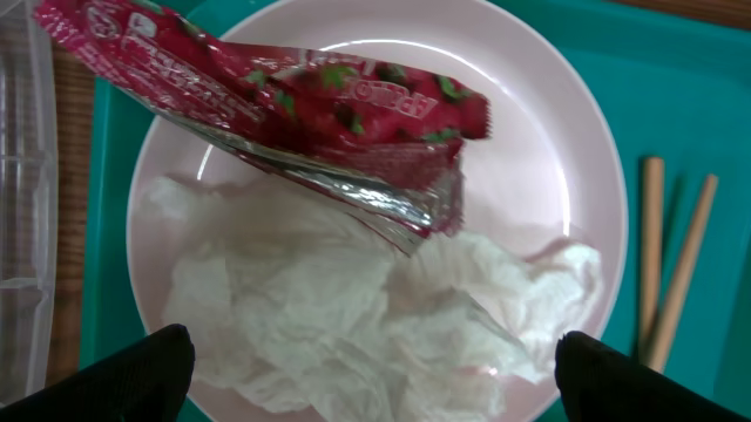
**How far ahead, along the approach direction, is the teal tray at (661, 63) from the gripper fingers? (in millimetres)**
~115 mm

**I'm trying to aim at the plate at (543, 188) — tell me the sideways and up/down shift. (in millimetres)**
72 mm right and 10 mm up

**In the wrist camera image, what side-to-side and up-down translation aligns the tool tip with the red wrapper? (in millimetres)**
8 mm left and 43 mm up

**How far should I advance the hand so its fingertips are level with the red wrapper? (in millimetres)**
~54 mm

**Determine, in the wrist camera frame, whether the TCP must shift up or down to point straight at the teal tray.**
up

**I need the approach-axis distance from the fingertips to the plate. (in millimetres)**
~80 mm

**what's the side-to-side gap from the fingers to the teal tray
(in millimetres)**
131 mm right

